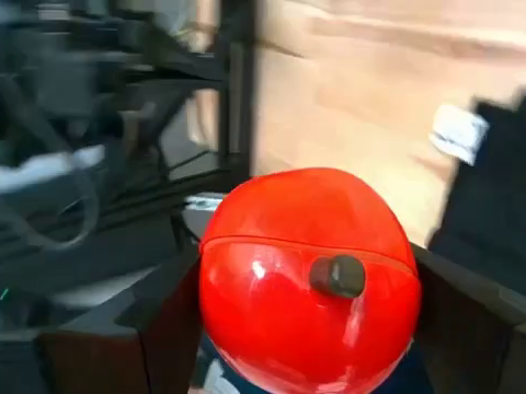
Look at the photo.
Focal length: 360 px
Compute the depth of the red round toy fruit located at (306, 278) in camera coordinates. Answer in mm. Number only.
74
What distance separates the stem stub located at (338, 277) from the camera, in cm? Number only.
6.6
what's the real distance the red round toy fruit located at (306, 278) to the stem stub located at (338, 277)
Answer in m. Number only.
0.010
